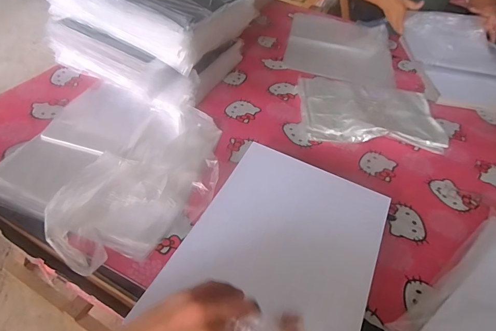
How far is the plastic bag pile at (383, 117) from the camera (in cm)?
87.5
